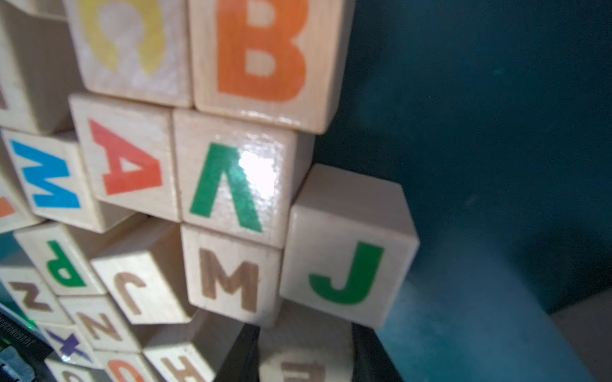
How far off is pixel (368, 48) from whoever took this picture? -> 6.6 cm
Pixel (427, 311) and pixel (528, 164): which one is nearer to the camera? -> pixel (528, 164)
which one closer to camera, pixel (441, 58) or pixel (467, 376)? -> pixel (441, 58)
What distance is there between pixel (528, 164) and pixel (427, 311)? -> 5.9 cm
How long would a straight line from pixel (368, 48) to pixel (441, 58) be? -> 1.9 cm
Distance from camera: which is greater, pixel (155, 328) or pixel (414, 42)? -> pixel (155, 328)
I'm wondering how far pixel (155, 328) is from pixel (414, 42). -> 13.5 cm
